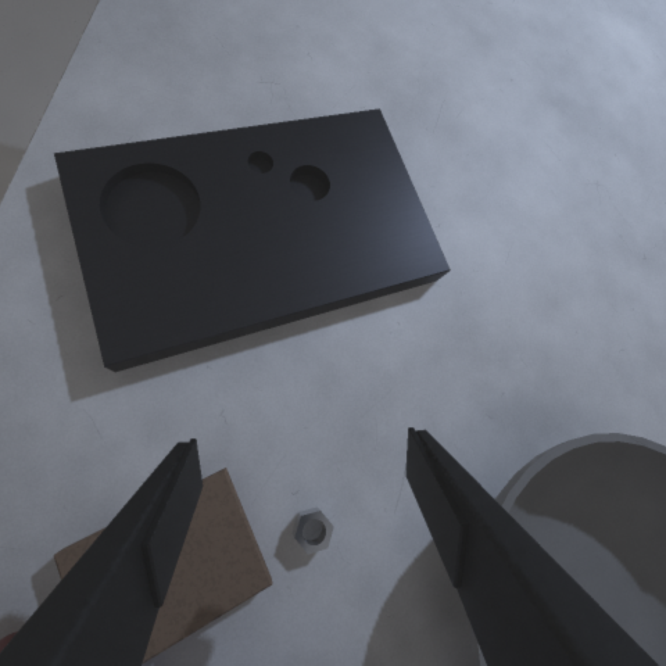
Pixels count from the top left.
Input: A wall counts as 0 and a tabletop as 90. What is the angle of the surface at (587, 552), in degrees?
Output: 90
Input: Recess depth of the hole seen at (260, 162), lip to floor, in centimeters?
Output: 0.5
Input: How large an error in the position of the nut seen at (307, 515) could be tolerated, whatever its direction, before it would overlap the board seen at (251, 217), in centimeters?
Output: 7.1
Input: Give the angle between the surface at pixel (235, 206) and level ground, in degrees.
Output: 0
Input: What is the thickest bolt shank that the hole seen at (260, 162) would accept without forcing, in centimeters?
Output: 1.1
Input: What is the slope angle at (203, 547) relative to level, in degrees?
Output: 0
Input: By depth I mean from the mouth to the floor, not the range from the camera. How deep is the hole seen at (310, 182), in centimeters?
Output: 0.6
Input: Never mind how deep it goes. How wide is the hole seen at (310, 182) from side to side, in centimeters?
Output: 1.8
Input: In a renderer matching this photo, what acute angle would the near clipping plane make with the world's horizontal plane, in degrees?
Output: 20
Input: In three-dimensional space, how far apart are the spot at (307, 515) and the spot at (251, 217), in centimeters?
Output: 11.8
